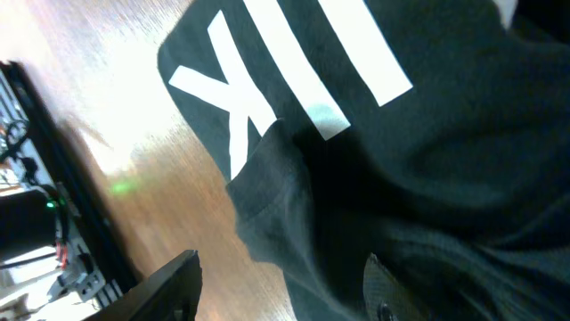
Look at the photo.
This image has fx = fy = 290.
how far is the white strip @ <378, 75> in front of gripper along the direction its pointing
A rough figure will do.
0.04 meters or so.

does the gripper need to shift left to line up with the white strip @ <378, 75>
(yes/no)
no

